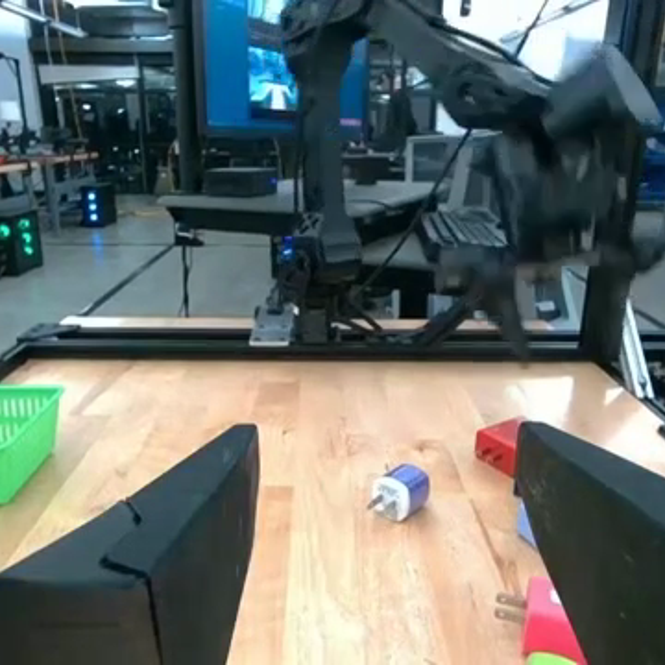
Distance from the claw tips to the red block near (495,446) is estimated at 44.0 centimetres.
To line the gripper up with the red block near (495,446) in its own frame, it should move 13.3 centimetres to the right and 21.1 centimetres down.
